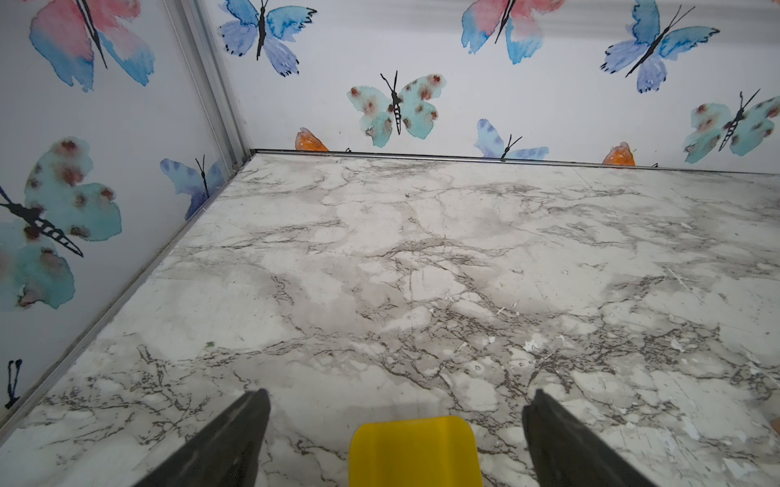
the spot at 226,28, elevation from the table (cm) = 15
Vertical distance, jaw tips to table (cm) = 9
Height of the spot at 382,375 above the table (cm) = 0
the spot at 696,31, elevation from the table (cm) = 17
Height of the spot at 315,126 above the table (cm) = 3
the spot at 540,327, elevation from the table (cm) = 0
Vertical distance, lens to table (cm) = 19
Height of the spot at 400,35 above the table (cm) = 15
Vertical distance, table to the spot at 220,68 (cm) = 10
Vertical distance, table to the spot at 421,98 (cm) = 8
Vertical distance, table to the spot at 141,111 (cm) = 9
